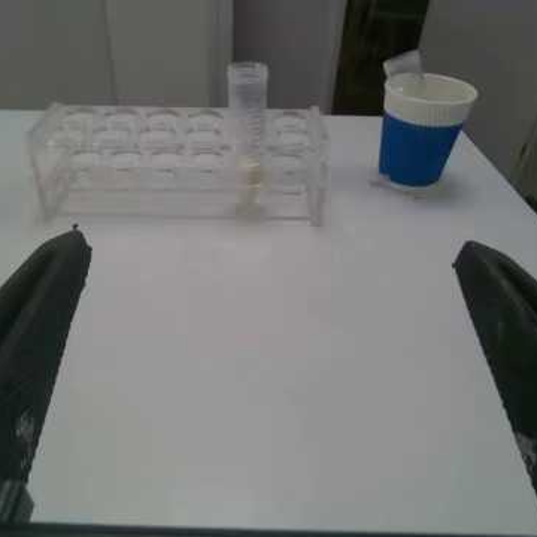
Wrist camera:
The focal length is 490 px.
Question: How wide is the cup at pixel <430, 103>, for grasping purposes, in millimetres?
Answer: About 64 mm.

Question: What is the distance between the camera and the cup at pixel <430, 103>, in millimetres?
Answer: About 397 mm.

